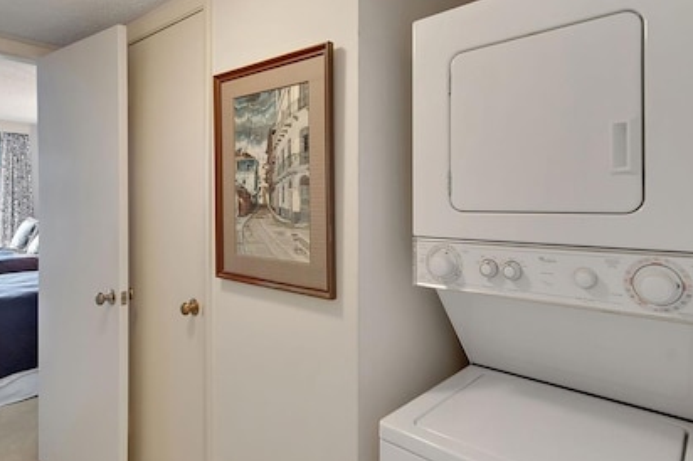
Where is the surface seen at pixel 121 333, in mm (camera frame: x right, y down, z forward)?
(-945, 427, 1874)

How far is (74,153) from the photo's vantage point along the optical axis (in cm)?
205

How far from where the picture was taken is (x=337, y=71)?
1252 millimetres

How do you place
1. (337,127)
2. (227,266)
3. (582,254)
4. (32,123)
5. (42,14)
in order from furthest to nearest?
(32,123) > (42,14) > (227,266) > (337,127) > (582,254)

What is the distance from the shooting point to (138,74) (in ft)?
6.49

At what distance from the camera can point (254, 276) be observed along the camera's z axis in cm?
151

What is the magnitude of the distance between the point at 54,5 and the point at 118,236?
104 cm

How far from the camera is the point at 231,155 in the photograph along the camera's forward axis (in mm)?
1539

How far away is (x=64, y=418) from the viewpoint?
7.24 feet

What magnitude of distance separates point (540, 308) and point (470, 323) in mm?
227

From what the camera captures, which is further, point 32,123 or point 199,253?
point 32,123

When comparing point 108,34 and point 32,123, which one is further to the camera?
point 32,123

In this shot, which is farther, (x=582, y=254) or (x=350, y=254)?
(x=350, y=254)

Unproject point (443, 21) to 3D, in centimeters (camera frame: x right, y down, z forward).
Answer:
(24, -53, 111)

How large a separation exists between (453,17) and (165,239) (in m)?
1.43

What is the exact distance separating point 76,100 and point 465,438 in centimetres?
209

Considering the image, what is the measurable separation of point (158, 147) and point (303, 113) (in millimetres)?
902

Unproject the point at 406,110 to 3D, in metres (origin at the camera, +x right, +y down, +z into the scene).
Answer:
(0.18, -0.38, 1.41)

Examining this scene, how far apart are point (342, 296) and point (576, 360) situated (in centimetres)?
64

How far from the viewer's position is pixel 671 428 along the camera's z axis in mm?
1161

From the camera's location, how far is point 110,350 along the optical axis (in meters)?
1.92

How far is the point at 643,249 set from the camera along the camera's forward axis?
3.02 ft

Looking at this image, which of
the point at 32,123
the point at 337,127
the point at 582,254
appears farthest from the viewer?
the point at 32,123
